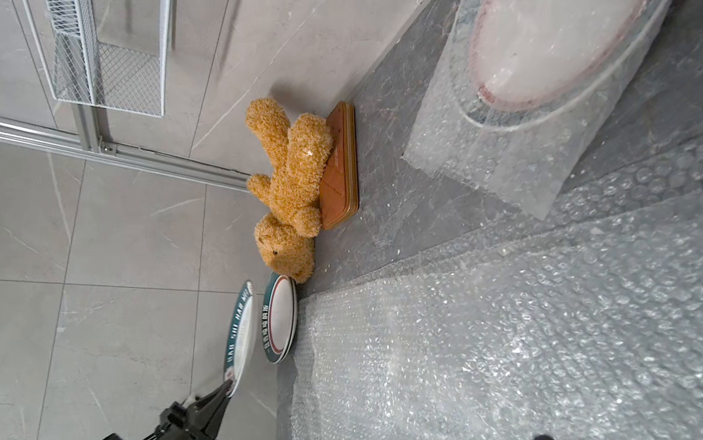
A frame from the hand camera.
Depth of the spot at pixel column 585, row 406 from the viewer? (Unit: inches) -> 9.0
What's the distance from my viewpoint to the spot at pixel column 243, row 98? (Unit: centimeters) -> 69.0
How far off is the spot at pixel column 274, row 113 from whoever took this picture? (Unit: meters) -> 0.617
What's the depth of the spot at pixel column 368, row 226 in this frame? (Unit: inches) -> 20.7
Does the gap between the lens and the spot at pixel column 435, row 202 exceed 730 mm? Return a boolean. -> False
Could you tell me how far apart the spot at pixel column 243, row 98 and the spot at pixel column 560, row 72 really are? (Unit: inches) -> 22.4
